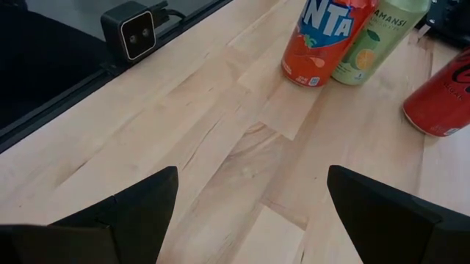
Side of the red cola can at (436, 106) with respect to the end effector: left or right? right
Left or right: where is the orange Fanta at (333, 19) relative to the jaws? right
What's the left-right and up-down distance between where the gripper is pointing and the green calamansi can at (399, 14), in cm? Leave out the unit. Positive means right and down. [15.0, -8.4]
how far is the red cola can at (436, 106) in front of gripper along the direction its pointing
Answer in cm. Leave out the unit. 17.2
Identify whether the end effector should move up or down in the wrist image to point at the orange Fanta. up
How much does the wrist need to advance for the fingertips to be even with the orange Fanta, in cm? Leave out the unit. 15.4
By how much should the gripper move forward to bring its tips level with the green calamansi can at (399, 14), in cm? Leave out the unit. 15.9
